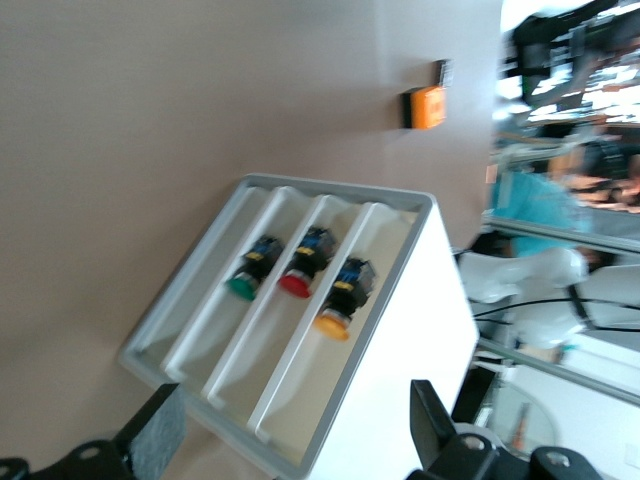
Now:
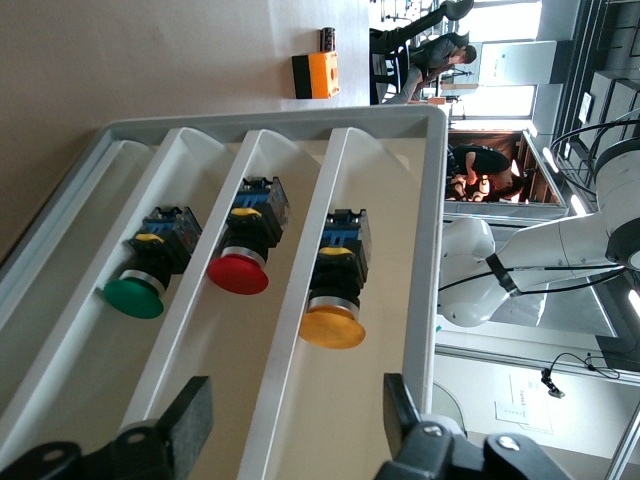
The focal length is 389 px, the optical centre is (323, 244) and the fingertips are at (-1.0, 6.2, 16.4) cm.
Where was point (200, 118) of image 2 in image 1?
[295, 180]
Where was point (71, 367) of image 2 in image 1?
[208, 321]
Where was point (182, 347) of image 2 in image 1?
[258, 322]
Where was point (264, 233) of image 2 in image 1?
[313, 264]
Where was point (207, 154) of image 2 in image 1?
[297, 202]
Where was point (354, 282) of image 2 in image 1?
[352, 304]
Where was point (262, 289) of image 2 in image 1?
[307, 296]
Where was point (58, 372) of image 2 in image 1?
[201, 323]
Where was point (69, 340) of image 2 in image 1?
[208, 308]
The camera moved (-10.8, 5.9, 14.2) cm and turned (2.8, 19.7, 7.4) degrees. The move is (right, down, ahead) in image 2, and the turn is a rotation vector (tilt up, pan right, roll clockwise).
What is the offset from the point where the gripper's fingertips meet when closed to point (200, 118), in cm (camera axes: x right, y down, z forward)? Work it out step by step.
Match in image 1: (295, 180)
Lens distortion: small
Corrected for the turn = (295, 180) rotated by (-2.8, -19.7, -7.4) degrees = (145, 208)
Disparity in y = 208 − 118 = 90 px
Pixels from centre = 208 − 244 = -36 px
Depth = (focal length × move down − pixels from centre × move ahead) / disparity = (389 × 5.9 − (-36) × 14.2) / 90 = (2295.1 − (-511.2)) / 90 = 2806.3 / 90 = 31.2 cm
Right of the camera = (x − centre x) × depth / focal length = (200 − 323) × 31.2 / 389 = -9.9 cm
Down from the camera = (y − centre y) × depth / focal length = (118 − 244) × 31.2 / 389 = -10.1 cm
From the fingertips = (right, down, depth) − fingertips = (-9.9, -10.1, 31.2) − (-1.0, 6.2, 16.4) = (-8.9, -16.3, 14.8) cm
Between the fingers? no
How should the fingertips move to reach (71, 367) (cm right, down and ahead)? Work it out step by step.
Match in image 1: (208, 321)
Lens distortion: small, but the point shifts too little to triangulate reliably
Estimated depth ≈ 22.5 cm
Right of the camera ≈ -14.7 cm
Down from the camera ≈ 7.2 cm
From the fingertips = (right, down, depth) − fingertips = (-14.7, 7.2, 22.5) − (-1.0, 6.2, 16.4) = (-13.7, 1.0, 6.1) cm
Between the fingers? no
